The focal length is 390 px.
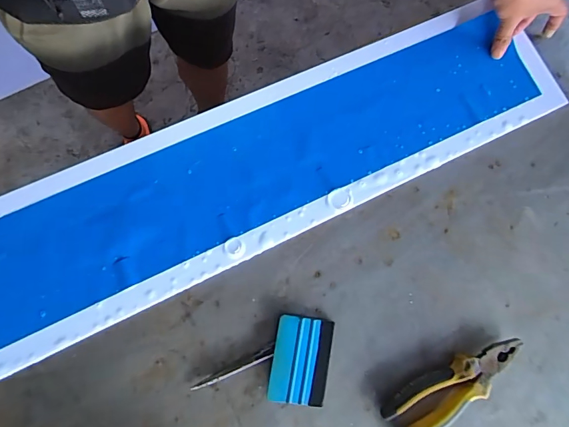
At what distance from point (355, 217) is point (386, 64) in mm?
232

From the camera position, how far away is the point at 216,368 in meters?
0.495

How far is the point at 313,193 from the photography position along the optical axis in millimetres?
524

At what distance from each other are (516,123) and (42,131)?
51.11 inches

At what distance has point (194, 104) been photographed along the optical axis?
4.147 ft

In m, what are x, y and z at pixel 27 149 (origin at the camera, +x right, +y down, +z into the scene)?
(-0.813, -0.205, 1.210)

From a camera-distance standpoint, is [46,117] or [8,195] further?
[46,117]

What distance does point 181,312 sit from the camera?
0.497 m

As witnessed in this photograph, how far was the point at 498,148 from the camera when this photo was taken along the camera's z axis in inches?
22.56

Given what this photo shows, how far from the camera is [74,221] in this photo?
0.495 metres

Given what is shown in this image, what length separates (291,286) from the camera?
51.2 centimetres

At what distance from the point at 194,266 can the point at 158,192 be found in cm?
10.4

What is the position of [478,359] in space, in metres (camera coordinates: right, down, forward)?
(0.239, 0.177, 0.514)

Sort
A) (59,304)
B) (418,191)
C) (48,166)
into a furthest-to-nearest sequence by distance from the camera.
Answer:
(48,166)
(418,191)
(59,304)

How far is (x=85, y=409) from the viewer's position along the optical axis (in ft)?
1.561

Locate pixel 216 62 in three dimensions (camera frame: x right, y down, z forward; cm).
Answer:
(-13.9, -31.0, 77.3)

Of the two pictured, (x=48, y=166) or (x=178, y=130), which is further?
(x=48, y=166)

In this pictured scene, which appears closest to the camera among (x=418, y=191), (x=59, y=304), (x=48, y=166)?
(x=59, y=304)

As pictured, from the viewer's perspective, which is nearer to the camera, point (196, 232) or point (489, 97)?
point (196, 232)

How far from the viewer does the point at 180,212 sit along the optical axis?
50.3 cm

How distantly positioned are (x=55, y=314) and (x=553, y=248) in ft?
2.146

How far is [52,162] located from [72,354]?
3.086ft

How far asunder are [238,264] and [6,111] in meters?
1.169
